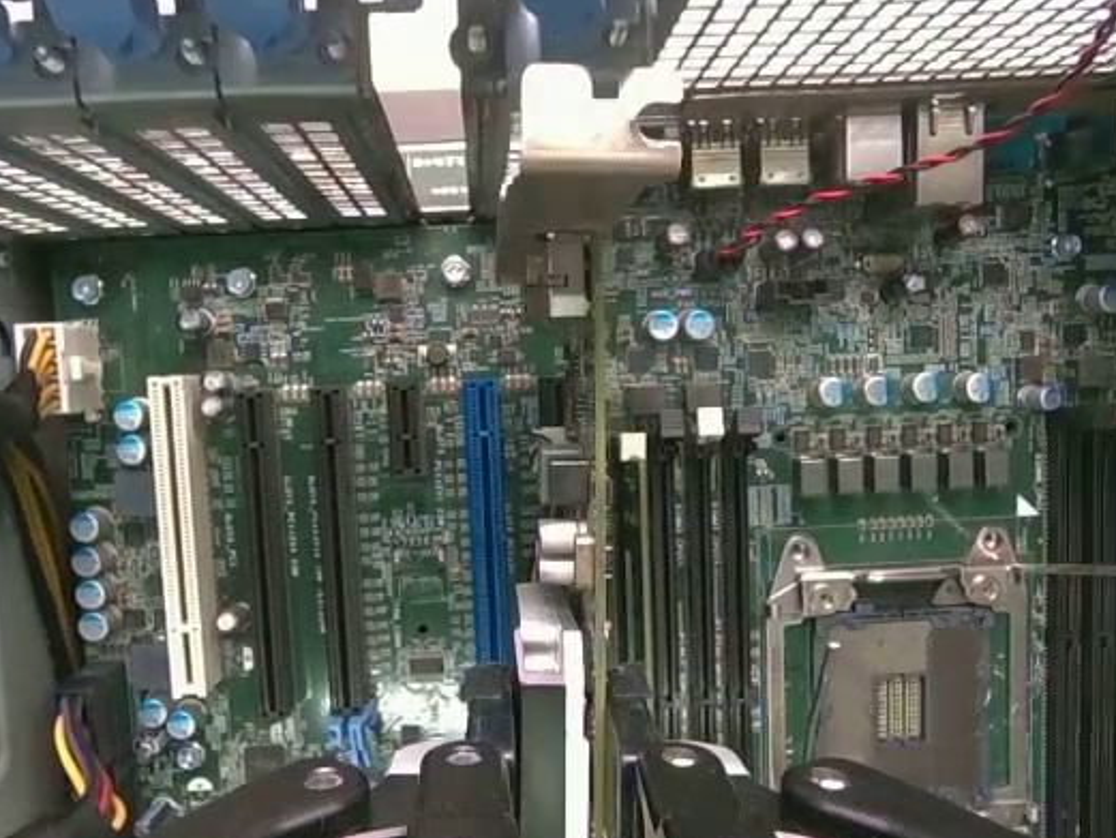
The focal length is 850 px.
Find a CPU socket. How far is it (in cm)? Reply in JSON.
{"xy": [896, 693], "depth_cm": 24.0}
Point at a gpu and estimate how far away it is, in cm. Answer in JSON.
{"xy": [551, 652], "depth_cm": 13.7}
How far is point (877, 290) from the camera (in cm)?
23.4
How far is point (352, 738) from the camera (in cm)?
22.5
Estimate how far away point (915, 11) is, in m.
0.154
